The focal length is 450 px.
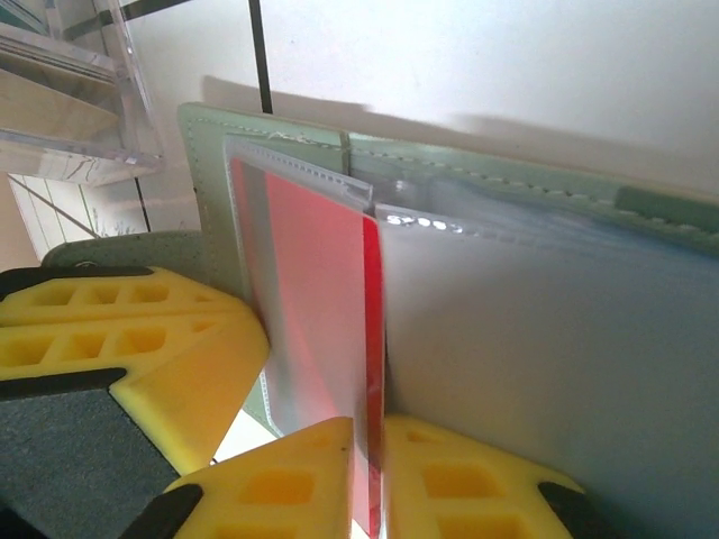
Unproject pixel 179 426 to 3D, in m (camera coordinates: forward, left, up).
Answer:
(0.097, 0.040, -0.034)

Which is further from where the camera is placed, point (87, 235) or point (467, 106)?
point (87, 235)

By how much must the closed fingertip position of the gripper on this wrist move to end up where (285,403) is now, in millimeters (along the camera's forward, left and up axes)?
(33, 23, -3)

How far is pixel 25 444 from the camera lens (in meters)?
0.086

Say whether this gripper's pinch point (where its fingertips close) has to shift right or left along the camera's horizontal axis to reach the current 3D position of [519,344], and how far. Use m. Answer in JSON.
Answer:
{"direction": "right", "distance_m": 0.023}

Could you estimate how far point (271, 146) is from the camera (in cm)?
9.1

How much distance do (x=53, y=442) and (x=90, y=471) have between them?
1.1cm

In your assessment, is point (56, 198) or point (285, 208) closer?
point (285, 208)

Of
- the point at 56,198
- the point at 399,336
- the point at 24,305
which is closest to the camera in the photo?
the point at 399,336

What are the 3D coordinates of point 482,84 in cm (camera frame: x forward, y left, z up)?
(6.0, -1.7, 2.6)

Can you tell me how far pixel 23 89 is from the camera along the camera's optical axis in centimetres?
12.9

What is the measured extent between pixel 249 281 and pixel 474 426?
0.224 ft

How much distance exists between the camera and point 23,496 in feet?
0.300

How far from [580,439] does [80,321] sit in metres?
0.110

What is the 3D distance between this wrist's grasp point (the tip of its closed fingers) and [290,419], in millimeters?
42

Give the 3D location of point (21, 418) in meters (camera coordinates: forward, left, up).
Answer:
(0.084, 0.064, -0.027)

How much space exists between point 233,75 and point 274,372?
78mm

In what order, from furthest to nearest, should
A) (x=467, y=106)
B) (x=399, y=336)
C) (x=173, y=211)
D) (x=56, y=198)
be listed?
(x=56, y=198) → (x=173, y=211) → (x=399, y=336) → (x=467, y=106)

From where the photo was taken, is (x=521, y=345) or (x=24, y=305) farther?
(x=24, y=305)

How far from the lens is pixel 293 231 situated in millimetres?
95

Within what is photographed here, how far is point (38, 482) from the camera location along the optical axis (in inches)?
3.58

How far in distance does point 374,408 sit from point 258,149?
0.197 ft

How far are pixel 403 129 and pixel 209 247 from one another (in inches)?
3.06

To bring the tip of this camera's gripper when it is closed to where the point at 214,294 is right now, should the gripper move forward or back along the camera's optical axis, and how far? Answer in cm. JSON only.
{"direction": "forward", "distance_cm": 3.1}

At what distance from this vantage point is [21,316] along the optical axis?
0.348ft

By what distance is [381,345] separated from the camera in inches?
3.42

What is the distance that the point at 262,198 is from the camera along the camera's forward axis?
10.0 cm
